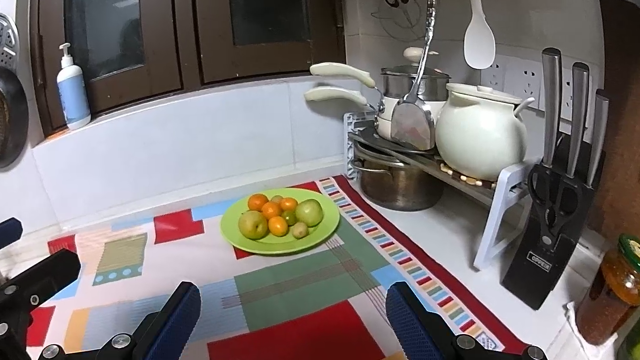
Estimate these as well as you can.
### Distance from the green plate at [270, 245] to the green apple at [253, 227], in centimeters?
roughly 4.3 centimeters

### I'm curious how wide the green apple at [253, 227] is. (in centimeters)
I'd say 5.0 centimeters.

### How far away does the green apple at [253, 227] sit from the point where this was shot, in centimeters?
It's 45.6 centimeters away.

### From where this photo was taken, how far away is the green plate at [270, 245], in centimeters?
Somewhere near 44.8 centimeters.

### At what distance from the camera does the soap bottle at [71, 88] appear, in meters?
It's roughly 0.378 meters from the lens.

